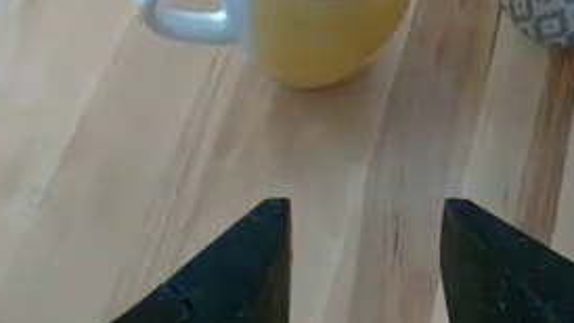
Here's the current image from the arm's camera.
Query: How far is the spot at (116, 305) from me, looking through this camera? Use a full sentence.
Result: The spot at (116, 305) is at a depth of 292 mm.
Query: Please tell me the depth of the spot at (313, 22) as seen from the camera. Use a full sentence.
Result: The photo places the spot at (313, 22) at a depth of 244 mm.
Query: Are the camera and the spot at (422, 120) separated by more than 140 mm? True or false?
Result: true
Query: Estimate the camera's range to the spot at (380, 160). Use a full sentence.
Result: The spot at (380, 160) has a depth from the camera of 314 mm.
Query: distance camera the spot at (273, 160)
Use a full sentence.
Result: The spot at (273, 160) has a depth from the camera of 314 mm.
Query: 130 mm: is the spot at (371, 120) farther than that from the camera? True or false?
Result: true
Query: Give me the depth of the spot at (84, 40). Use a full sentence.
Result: The spot at (84, 40) is at a depth of 334 mm.
